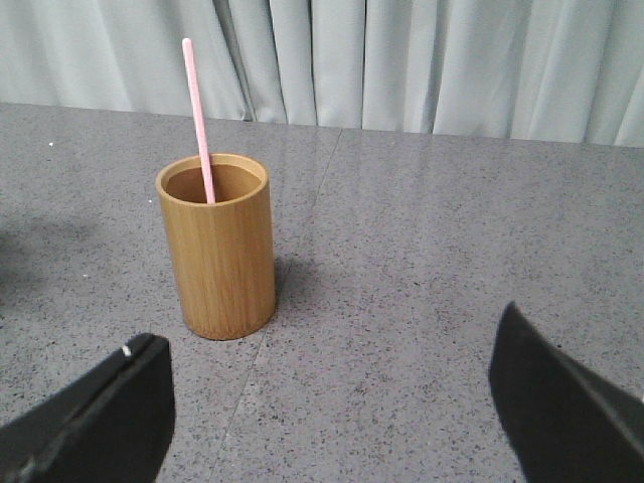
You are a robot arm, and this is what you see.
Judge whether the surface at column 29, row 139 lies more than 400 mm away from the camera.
yes
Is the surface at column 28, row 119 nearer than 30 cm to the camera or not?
no
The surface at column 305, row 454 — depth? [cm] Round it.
32
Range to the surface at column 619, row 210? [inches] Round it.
23
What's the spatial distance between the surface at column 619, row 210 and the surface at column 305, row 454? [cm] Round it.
46
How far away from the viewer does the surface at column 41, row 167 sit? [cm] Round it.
66
